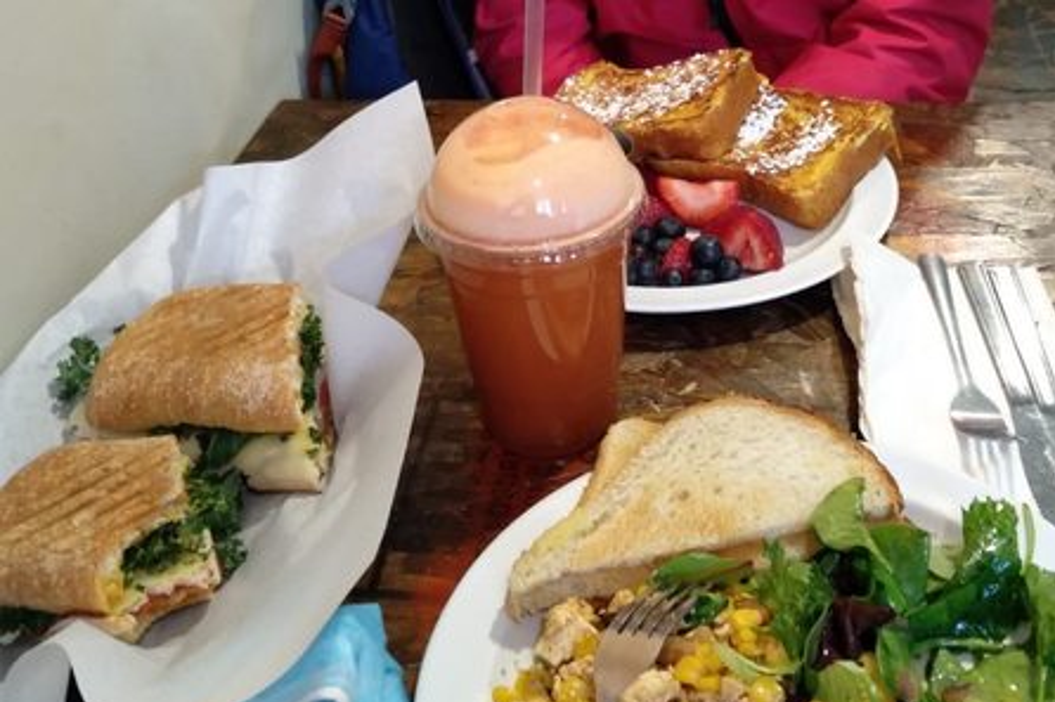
### Distance of the white paper napkin at (928, 369) from the lens? Reply in plain English.
The estimated depth of the white paper napkin at (928, 369) from the camera is 776 millimetres.

### I need the actual distance from the white paper napkin at (928, 369) to the white plate with fruit at (753, 251), not the on-screen one. Reply in plain English.
The real-world distance between the white paper napkin at (928, 369) and the white plate with fruit at (753, 251) is approximately 131 millimetres.

### Camera-to-clear plastic cup at (535, 268) range? Reply in plain English.
Relative to the camera, the clear plastic cup at (535, 268) sits at a depth of 699 millimetres.

### In terms of distance from the camera, does pixel (954, 587) exceed the metal knife at (1041, 414)?
no

### So how far away from us is the white plate with fruit at (753, 251) in this picture? Reply in plain English.
The distance from the camera to the white plate with fruit at (753, 251) comes out to 860 millimetres.

### How far off is pixel (192, 211) from the metal knife at (1041, 414)? Reply in plain English.
distance from the metal knife at (1041, 414) to pixel (192, 211) is roughly 419 millimetres

### which is nearer, pixel (493, 173) or pixel (192, 211)
Reply in plain English.
Looking at pixel (493, 173) and pixel (192, 211), what sits nearer the lens is pixel (493, 173).

